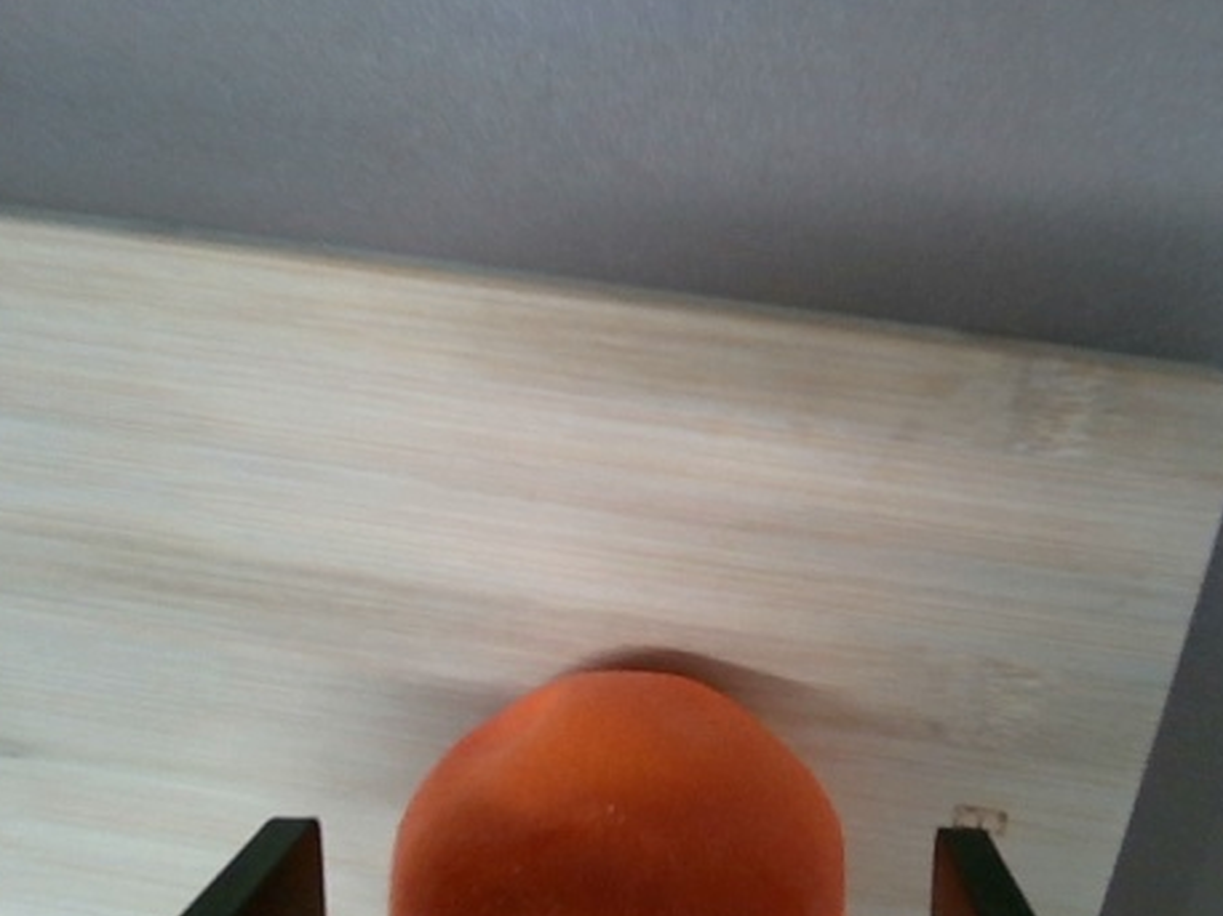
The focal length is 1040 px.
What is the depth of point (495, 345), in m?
0.179
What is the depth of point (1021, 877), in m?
0.200
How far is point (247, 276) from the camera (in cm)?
18.0
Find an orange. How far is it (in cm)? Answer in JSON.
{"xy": [618, 887], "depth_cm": 14.6}
